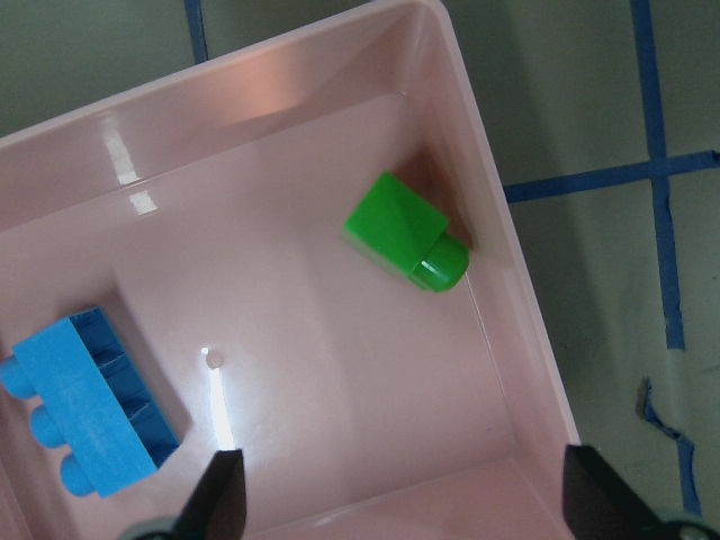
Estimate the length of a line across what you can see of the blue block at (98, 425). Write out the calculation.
Physical size ≈ 9.3 cm
Opposite edges: (42, 331), (132, 482)
Size in the image = √((132 - 42)² + (482 - 331)²) = 176 px
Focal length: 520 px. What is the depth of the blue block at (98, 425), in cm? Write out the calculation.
Depth = focal length × physical size / size in the image = 520 × 9.3 / 176 = 27.5 cm
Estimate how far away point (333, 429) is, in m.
0.31
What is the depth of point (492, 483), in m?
0.29
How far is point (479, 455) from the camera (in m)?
0.31
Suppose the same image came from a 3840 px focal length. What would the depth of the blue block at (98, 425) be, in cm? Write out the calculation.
Depth = focal length × physical size / size in the image = 3840 × 9.3 / 176 = 202.9 cm
